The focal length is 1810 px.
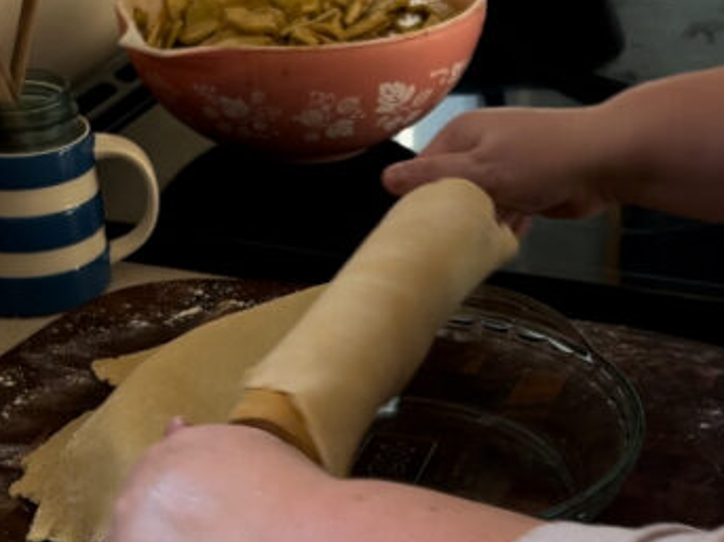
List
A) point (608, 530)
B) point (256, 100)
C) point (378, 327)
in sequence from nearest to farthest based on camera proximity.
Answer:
point (608, 530)
point (378, 327)
point (256, 100)

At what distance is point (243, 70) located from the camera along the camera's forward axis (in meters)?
1.27

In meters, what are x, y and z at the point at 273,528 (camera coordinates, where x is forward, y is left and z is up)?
(0.66, 0.03, -0.09)

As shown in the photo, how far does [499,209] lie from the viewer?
1.11 metres

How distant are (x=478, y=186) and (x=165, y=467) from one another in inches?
16.4

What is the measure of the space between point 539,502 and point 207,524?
0.32 m

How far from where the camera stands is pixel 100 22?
1567 millimetres

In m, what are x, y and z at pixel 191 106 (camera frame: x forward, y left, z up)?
(1.30, 0.12, 0.12)

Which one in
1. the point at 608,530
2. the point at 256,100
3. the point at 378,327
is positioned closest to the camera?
the point at 608,530

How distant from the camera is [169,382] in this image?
100cm

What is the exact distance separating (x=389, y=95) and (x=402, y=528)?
0.70m

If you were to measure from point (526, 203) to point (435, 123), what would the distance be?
15.7 inches

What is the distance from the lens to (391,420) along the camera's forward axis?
103cm

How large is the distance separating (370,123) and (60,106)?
252 millimetres

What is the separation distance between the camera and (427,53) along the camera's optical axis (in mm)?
1286

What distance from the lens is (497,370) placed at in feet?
3.50

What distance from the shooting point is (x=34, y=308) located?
119 cm

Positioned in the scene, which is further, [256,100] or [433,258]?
[256,100]

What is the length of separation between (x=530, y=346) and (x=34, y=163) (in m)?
0.33

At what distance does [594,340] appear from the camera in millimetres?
1120

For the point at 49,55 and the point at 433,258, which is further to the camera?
the point at 49,55

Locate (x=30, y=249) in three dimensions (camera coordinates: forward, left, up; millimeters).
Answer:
(1170, 215, 14)

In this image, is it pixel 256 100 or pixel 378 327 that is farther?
pixel 256 100
